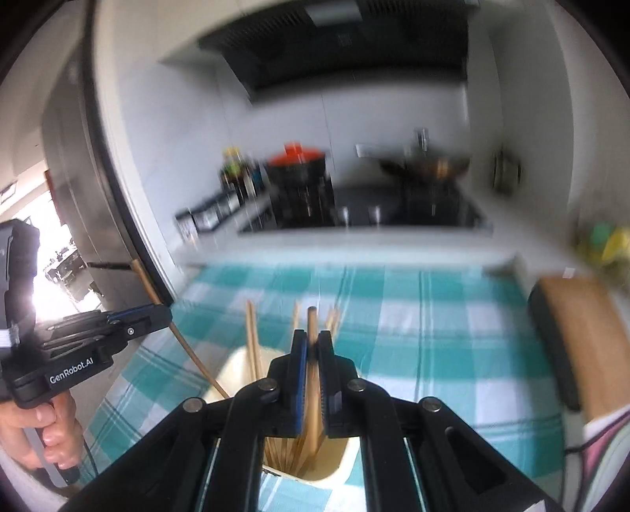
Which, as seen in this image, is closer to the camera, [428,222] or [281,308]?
[281,308]

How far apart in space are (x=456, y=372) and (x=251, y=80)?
3.658 ft

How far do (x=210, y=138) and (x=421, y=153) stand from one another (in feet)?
2.834

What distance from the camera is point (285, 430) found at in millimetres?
69

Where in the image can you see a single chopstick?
[312, 319]

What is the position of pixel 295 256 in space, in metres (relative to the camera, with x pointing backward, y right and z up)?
(-0.615, -0.039, 0.041)

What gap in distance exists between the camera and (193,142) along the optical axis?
0.803 meters

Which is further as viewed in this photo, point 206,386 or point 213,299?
point 213,299

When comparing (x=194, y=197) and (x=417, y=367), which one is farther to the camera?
(x=194, y=197)

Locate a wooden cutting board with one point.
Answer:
(586, 338)

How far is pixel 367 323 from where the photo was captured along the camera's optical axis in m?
0.441

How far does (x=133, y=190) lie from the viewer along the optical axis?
57.4 cm

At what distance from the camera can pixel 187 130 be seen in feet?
2.473

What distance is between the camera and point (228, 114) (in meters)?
0.953

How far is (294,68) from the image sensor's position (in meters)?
0.664

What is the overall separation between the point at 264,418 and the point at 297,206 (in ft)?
2.612

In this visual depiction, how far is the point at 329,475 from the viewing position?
0.149 meters

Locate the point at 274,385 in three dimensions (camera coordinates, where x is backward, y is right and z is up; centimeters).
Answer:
(-7.8, -1.3, -4.0)

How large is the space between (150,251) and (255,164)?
631mm
